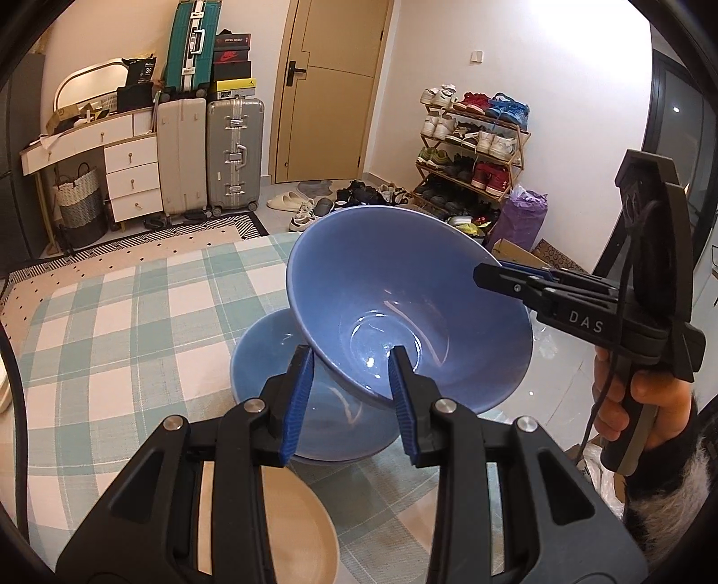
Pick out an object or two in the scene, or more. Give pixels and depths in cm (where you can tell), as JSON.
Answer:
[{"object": "wooden shoe rack", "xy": [482, 156], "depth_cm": 167.8}, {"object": "green-and-white checked cloth", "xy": [135, 324], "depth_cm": 42.0}, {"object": "cream-coloured round plate", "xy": [296, 530]}, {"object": "yellow-brown door", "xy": [332, 90], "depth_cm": 221.0}, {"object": "large glossy blue ceramic bowl", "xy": [404, 306], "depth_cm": 26.3}]

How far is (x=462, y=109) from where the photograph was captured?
1.58 meters

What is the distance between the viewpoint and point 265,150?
2323mm

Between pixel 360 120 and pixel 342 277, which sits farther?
pixel 360 120

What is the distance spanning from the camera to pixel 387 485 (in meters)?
0.30

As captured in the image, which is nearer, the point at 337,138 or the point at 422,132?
the point at 422,132

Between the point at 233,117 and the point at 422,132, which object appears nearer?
the point at 233,117

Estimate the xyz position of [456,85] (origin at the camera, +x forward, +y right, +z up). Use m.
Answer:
(1.787, 0.880, 1.676)

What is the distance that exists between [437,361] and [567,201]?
1.95 m

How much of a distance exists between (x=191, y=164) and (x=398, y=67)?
218.3cm

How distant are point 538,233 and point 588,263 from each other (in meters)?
0.46

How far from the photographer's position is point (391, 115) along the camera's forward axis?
8.238 feet

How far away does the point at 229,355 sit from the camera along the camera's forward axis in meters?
0.42

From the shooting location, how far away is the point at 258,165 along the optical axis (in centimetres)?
192.2

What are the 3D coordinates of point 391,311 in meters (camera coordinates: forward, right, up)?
(0.260, 0.036, -0.027)

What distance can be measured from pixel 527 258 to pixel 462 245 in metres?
1.52

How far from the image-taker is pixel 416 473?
31.4 cm

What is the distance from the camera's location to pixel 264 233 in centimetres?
180.1
